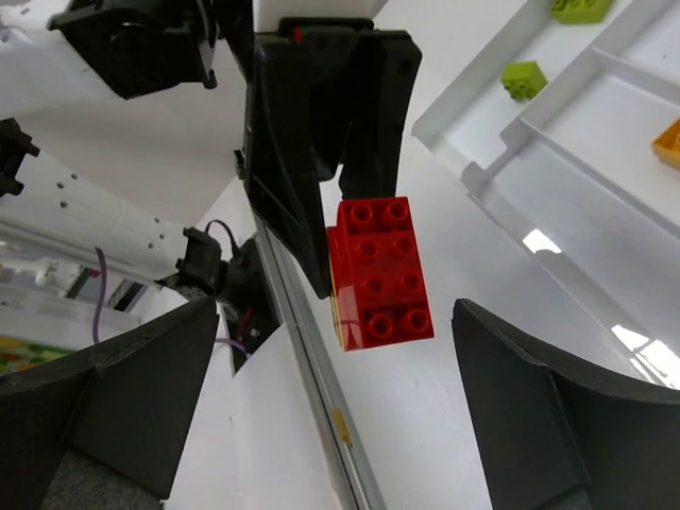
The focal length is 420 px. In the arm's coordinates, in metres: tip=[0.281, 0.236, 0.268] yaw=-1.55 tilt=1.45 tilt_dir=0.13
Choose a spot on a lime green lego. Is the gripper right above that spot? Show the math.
Lime green lego: pixel (523, 79)
Going straight down, the gripper lands at: (380, 326)
Error right in the image ≈ 0.048 m
Error up in the image ≈ 0.294 m
Image right, in the arm's axes = (cos(yaw), sin(yaw)) = (cos(-1.55), sin(-1.55)) = (0.021, -1.000)
Image up, in the arm's axes = (-sin(yaw), cos(yaw)) = (1.000, 0.021)
Move = error right × image right + error up × image up = 0.048 × (0.021, -1.000) + 0.294 × (1.000, 0.021) = (0.295, -0.042) m
Goal = tip + move = (0.281, 0.236) + (0.295, -0.042) = (0.576, 0.194) m
Distance to move = √(0.295² + (-0.042)²) = 0.298 m
Lined up (within 0.02 m)? 0.298 ≥ 0.02, so no
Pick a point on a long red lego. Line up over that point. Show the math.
Long red lego: pixel (380, 308)
Going straight down, the gripper lands at: (380, 326)
Error right in the image ≈ -0.001 m
Error up in the image ≈ 0.008 m
Image right, in the arm's axes = (cos(yaw), sin(yaw)) = (cos(-1.55), sin(-1.55)) = (0.021, -1.000)
Image up, in the arm's axes = (-sin(yaw), cos(yaw)) = (1.000, 0.021)
Move = error right × image right + error up × image up = -0.001 × (0.021, -1.000) + 0.008 × (1.000, 0.021) = (0.008, 0.001) m
Goal = tip + move = (0.281, 0.236) + (0.008, 0.001) = (0.289, 0.237) m
Distance to move = √(0.008² + 0.001²) = 0.008 m
Already lined up (within 0.02 m)? 0.008 < 0.02, so yes
